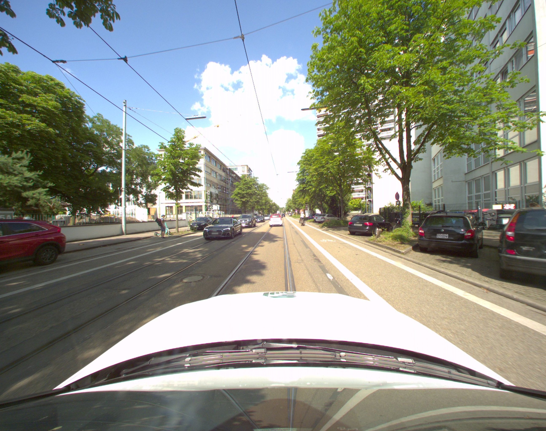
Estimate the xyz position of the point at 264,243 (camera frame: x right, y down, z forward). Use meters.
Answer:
(-0.64, 1.50, 10.77)

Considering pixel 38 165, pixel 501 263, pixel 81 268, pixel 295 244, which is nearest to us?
pixel 501 263

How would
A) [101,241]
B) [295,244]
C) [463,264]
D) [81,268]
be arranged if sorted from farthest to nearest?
[101,241] > [295,244] > [81,268] > [463,264]

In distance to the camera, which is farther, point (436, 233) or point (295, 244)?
point (295, 244)

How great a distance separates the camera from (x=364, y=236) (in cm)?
1276

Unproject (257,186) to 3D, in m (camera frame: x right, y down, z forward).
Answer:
(-6.06, -8.43, 62.88)

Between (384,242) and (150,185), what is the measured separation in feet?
95.7

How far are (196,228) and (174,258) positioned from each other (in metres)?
14.3

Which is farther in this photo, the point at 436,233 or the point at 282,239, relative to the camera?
the point at 282,239

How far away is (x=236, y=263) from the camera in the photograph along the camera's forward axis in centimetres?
652

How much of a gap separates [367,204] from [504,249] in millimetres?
28755

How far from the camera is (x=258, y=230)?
63.4 feet

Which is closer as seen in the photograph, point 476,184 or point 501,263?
point 501,263

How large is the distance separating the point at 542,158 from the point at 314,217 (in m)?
24.8

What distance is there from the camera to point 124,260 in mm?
7557

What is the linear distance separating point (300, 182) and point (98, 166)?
32263mm

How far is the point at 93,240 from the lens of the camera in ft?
44.4

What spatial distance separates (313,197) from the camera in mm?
42721

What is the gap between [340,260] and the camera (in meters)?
6.50

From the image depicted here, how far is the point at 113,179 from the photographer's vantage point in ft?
74.7

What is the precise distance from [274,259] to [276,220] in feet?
56.0

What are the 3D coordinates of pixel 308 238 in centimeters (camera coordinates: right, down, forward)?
(194, 146, 1236)

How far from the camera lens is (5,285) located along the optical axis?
16.6 feet
